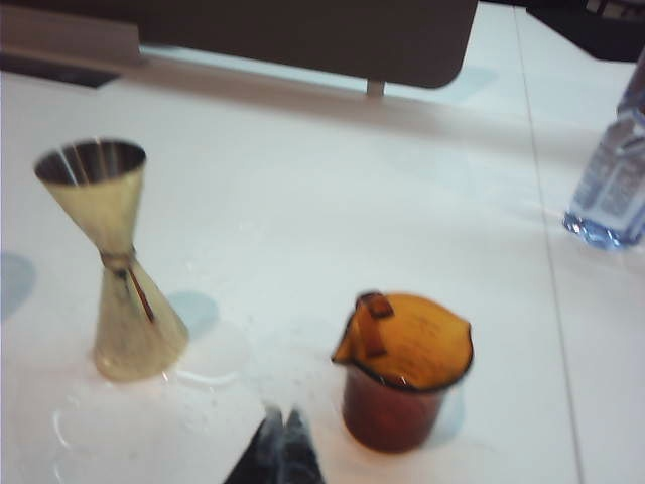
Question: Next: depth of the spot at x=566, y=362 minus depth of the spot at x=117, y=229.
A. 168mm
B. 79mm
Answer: B

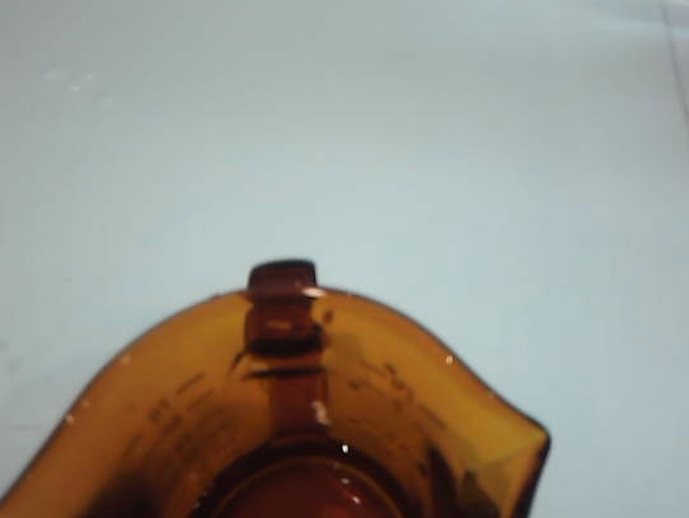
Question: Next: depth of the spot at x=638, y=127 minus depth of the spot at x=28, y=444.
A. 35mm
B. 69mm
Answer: B

